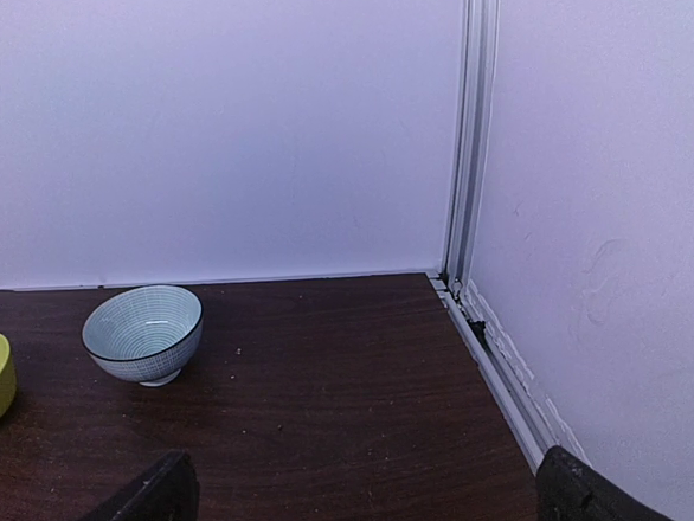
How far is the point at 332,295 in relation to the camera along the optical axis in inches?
18.01

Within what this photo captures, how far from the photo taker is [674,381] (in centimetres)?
18.9

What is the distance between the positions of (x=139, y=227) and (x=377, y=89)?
0.335m

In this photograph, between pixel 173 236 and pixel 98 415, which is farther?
pixel 173 236

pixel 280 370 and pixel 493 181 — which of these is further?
pixel 493 181

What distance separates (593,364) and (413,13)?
400mm

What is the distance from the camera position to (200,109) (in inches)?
16.24

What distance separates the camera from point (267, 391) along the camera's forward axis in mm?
322

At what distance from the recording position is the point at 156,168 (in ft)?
1.424

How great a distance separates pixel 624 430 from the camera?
0.230 meters

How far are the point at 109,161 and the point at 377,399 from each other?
405 mm

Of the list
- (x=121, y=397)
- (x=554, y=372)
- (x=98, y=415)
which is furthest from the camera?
(x=554, y=372)

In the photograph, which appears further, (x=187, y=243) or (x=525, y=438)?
(x=187, y=243)

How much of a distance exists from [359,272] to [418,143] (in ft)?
0.599

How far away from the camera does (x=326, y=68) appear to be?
1.345 ft

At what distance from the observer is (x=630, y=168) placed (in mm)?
226

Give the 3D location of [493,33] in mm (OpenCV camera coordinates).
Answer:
(161, -253, 378)

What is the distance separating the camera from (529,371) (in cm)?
37.3

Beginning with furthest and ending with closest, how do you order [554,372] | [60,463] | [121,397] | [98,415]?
[554,372], [121,397], [98,415], [60,463]

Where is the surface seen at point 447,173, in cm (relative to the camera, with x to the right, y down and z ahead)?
(12.4, -10.8, 48.0)

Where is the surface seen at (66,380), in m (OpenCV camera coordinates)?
(-0.271, 0.114, 0.311)

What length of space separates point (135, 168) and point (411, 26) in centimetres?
36.2

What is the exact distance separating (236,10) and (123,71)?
0.481 feet
